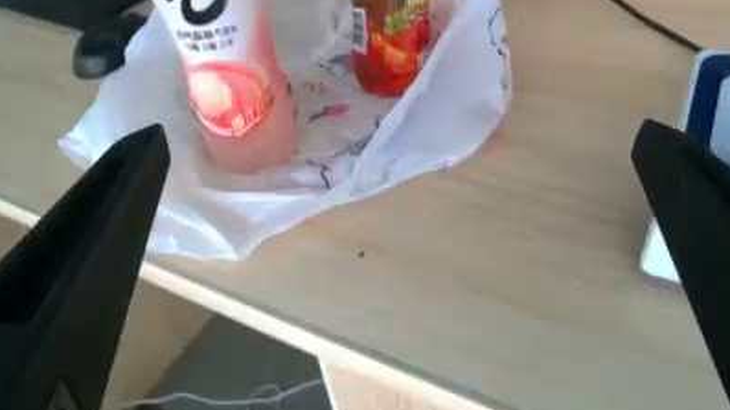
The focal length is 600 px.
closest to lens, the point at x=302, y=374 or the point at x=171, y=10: point at x=171, y=10
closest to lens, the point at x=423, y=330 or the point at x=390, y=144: point at x=423, y=330
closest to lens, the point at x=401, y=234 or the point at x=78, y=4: point at x=401, y=234
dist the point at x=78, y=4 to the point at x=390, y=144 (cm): 43.5
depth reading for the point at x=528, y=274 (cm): 31.6
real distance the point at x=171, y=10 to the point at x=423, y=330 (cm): 20.5
